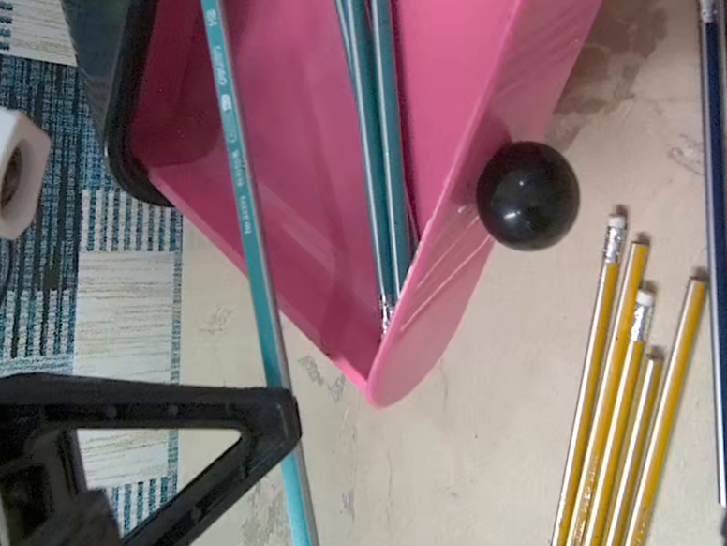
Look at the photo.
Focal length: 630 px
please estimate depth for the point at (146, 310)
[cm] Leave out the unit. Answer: 83.7
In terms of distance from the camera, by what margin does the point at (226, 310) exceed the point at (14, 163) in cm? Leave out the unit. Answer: 48.4
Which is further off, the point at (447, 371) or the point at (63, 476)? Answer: point at (447, 371)
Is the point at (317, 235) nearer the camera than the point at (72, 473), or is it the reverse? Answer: point at (72, 473)
